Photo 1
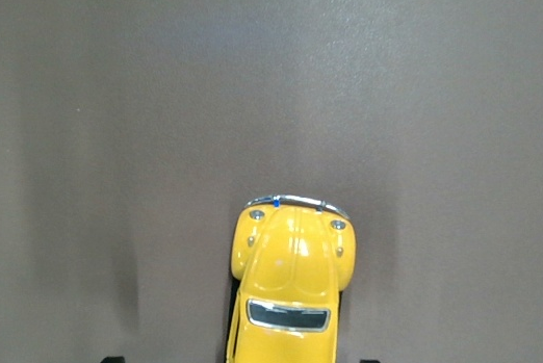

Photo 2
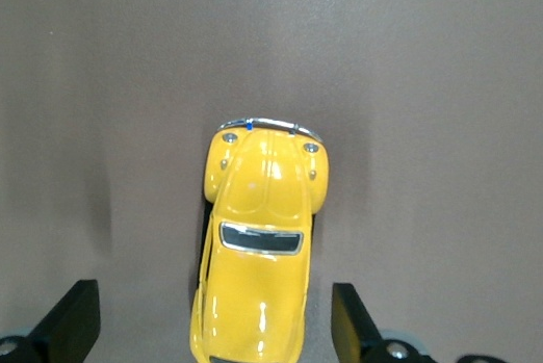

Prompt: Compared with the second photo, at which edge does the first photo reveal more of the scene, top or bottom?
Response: Top.

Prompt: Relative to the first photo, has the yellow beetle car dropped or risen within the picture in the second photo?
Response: Risen.

